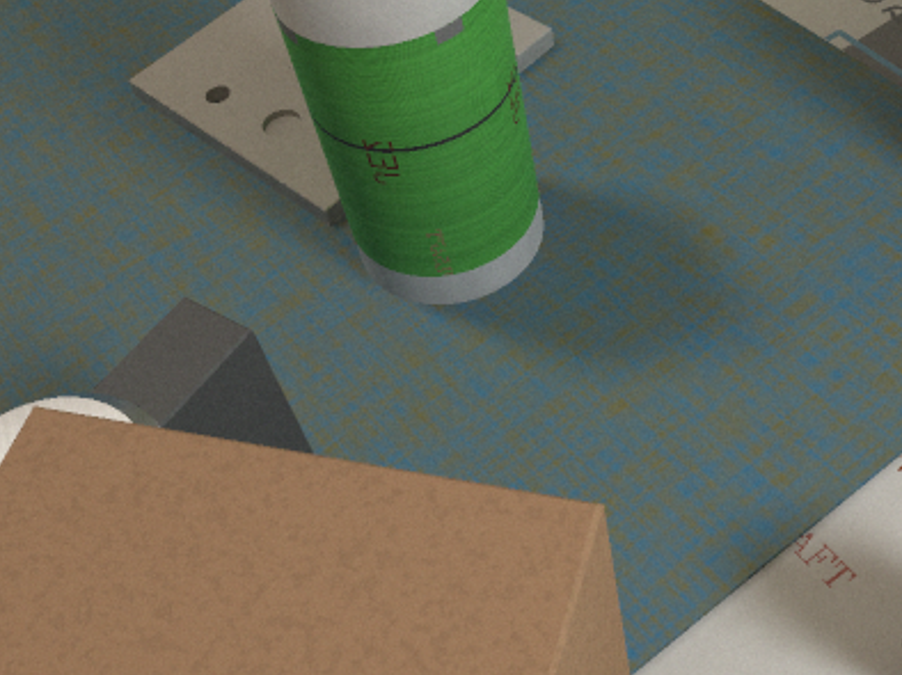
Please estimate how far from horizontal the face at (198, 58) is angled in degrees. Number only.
0
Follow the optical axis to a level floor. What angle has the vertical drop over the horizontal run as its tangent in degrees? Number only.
50
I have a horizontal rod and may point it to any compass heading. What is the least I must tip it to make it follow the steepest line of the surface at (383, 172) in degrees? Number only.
90
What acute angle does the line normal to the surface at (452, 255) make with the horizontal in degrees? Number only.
0
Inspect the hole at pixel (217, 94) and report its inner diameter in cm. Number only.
1
